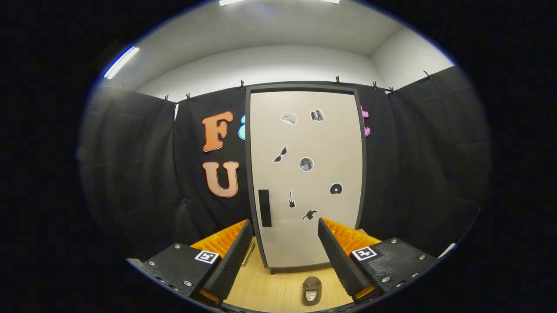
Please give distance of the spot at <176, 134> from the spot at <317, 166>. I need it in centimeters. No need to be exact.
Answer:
120
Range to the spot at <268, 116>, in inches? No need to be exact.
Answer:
16
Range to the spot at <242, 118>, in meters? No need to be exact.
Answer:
0.94
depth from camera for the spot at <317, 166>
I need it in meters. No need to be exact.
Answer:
0.40
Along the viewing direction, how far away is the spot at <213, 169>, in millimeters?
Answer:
953
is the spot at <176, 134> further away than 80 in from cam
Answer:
No.
